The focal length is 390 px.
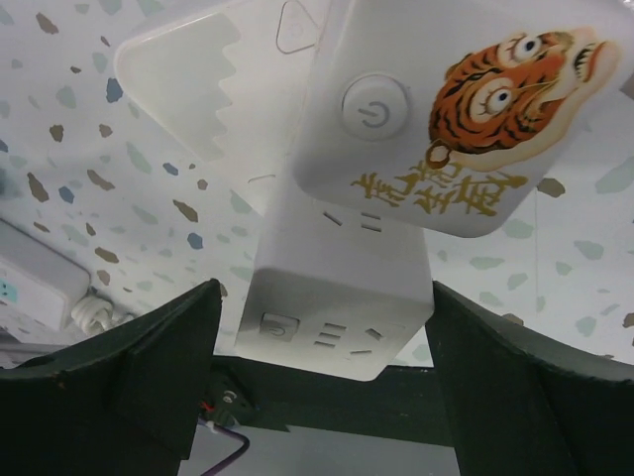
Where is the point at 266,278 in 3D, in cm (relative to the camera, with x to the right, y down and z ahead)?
(-1.8, 1.0, 11.8)

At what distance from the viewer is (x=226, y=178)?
166 millimetres

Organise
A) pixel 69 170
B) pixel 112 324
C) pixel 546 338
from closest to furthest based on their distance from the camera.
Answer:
pixel 546 338 < pixel 69 170 < pixel 112 324

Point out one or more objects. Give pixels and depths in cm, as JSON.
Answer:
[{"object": "white socket block", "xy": [337, 288], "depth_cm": 11.9}, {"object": "tiger-printed white cube plug", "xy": [446, 109], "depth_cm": 7.5}]

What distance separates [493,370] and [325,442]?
37.8 cm

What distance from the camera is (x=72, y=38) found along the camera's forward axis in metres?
0.191

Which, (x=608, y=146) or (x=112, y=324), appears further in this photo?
(x=112, y=324)

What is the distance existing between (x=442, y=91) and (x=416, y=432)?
1.120 feet

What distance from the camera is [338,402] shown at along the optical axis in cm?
35.0

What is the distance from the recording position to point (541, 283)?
20.9cm

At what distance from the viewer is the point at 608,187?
0.546 feet

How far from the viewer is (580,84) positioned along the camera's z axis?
2.75 inches

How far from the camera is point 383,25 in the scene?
6.5 cm

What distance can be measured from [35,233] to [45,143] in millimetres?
109

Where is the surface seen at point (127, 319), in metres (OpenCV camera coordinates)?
(-0.184, 0.070, 0.359)

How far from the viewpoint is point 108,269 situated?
1.058ft

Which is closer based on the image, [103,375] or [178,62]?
[103,375]

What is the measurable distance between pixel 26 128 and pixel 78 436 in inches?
9.84
